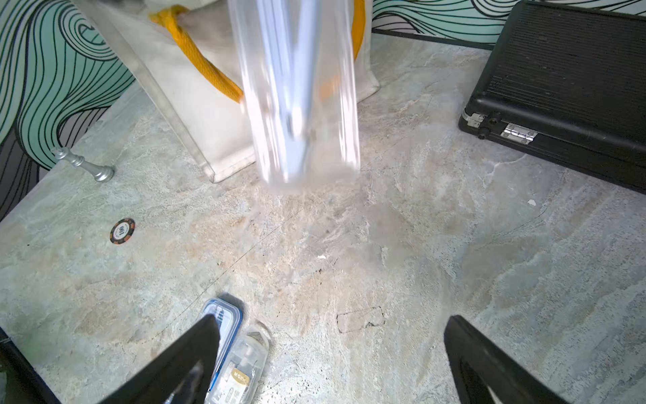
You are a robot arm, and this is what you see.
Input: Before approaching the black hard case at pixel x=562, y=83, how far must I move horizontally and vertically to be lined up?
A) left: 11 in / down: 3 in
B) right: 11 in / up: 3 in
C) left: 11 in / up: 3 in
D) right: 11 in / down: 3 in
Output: B)
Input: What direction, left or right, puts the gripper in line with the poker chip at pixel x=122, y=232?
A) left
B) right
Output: A)
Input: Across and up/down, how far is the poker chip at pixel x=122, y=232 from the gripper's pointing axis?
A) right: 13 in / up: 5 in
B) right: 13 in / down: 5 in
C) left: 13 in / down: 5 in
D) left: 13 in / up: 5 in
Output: C)
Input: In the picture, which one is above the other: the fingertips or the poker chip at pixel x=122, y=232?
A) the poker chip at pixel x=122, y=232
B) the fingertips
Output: A)
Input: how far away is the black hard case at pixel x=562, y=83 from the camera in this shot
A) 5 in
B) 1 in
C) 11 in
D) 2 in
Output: C)
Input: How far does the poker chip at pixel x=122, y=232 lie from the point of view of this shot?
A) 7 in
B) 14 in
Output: B)
